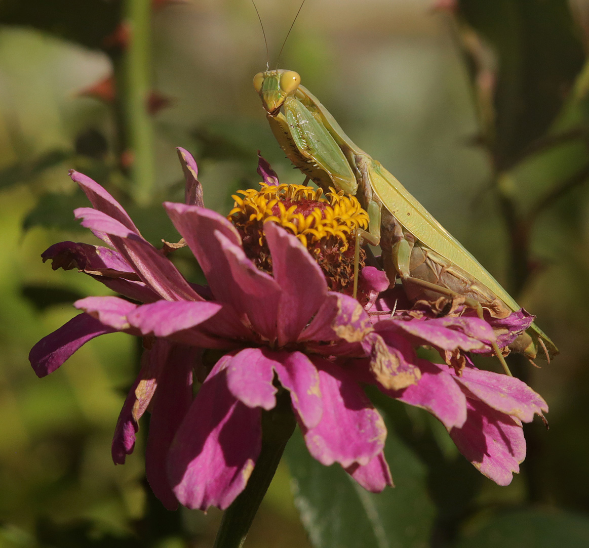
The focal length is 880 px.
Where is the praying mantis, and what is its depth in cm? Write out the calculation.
Position in the image: (385, 208)
Edges: (256, 78), (548, 359)
Span in the image = √((548 − 256)² + (359 − 78)²) = 405 px
Real span ≈ 7.3 cm
Distance from the camera = focal length × real span ÷ span in the image = 880 × 7.3 ÷ 405 = 15.9 cm
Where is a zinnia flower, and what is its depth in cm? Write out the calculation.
Position in the image: (273, 346)
Edges: (43, 258), (531, 417)
Span in the image = √((531 − 43)² + (417 − 258)²) = 513 px
Real span ≈ 7.0 cm
Distance from the camera = focal length × real span ÷ span in the image = 880 × 7.0 ÷ 513 = 12.0 cm
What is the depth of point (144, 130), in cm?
18.9
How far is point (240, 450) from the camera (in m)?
0.115
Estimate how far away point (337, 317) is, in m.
0.116
